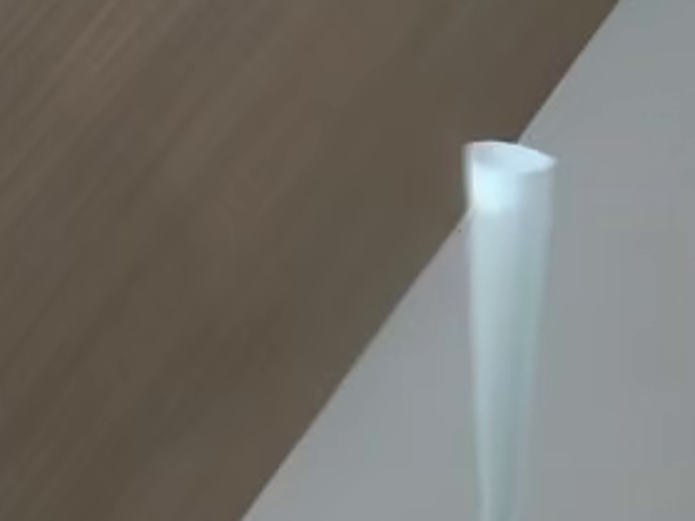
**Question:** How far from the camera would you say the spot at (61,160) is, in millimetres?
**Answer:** That's 447 mm.

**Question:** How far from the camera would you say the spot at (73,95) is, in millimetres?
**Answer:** That's 434 mm.

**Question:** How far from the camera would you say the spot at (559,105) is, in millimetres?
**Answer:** That's 761 mm.

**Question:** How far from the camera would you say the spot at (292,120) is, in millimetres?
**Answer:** That's 556 mm.

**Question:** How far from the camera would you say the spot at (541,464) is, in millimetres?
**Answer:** That's 677 mm.

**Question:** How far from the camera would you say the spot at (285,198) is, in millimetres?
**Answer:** That's 584 mm.

